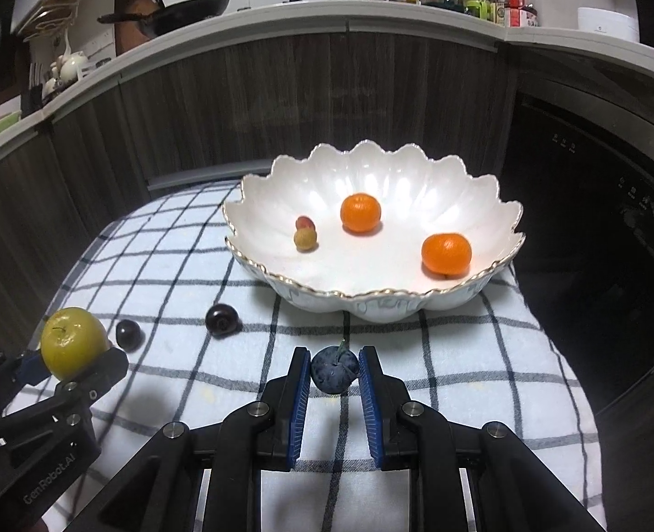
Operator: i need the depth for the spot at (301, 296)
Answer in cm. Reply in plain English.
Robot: In this image, the depth of the spot at (301, 296) is roughly 17.7 cm.
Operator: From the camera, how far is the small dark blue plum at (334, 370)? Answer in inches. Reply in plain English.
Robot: The estimated depth of the small dark blue plum at (334, 370) from the camera is 4.2 in.
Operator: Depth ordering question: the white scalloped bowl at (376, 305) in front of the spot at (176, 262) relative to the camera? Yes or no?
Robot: Yes
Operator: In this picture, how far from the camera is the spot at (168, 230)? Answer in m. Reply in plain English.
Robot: The camera is separated from the spot at (168, 230) by 0.354 m.
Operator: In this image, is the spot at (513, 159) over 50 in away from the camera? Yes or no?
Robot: No
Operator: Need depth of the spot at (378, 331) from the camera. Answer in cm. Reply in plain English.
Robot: The camera sees the spot at (378, 331) at a depth of 21.6 cm.
